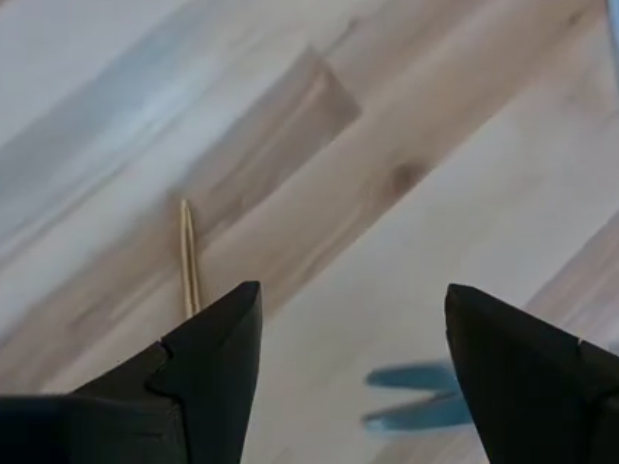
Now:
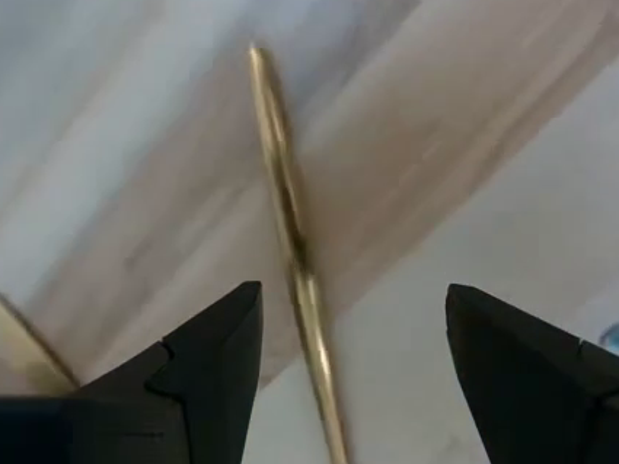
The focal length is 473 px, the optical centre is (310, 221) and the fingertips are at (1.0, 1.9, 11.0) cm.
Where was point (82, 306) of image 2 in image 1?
[25, 356]
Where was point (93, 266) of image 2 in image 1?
[42, 328]
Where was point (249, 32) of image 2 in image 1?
[177, 194]
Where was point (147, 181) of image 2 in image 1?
[98, 270]
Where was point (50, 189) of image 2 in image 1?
[22, 271]
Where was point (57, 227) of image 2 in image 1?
[21, 297]
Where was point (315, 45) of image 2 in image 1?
[217, 202]
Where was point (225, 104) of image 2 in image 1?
[158, 229]
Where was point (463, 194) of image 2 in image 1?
[293, 290]
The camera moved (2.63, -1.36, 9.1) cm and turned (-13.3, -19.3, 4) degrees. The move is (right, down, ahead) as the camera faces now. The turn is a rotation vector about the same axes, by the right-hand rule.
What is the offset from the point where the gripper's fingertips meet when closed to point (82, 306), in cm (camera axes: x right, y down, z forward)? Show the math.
Match in image 1: (25, 356)
Lens distortion: small
Without the rotation = (25, 356) rotated by (13.3, 19.3, -4) degrees = (223, 244)
Disparity in x = 223 - 82 = 141 px
Pixels from centre = 223 - 310 = -87 px
Depth = (focal length · move right - pixels from centre · move ahead) / disparity = (473 · 2.63 - (-87) · 9.1) / 141 = (1243.99 - (-791.7)) / 141 = 2035.69 / 141 = 14.4 cm
Right of the camera = (x - centre x) · depth / focal length = (82 - 310) · 14.4 / 473 = -6.9 cm
Down from the camera = (y - centre y) · depth / focal length = (306 - 221) · 14.4 / 473 = 2.6 cm
Offset = (right, down, depth) - fingertips = (-6.9, 2.6, 14.4) - (1.0, 1.9, 11.0) = (-7.9, 0.7, 3.4) cm
Between the fingers? no
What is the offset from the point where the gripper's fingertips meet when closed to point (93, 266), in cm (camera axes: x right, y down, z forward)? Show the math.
Match in image 1: (42, 328)
Lens distortion: small
Without the rotation = (42, 328) rotated by (13.3, 19.3, -4) degrees = (232, 221)
Disparity in x = 232 - 93 = 139 px
Pixels from centre = 232 - 310 = -78 px
Depth = (focal length · move right - pixels from centre · move ahead) / disparity = (473 · 2.63 - (-78) · 9.1) / 139 = (1243.99 - (-709.8)) / 139 = 1953.79 / 139 = 14.1 cm
Right of the camera = (x - centre x) · depth / focal length = (93 - 310) · 14.1 / 473 = -6.5 cm
Down from the camera = (y - centre y) · depth / focal length = (266 - 221) · 14.1 / 473 = 1.3 cm
Offset = (right, down, depth) - fingertips = (-6.5, 1.3, 14.1) - (1.0, 1.9, 11.0) = (-7.5, -0.6, 3.1) cm
Between the fingers? no
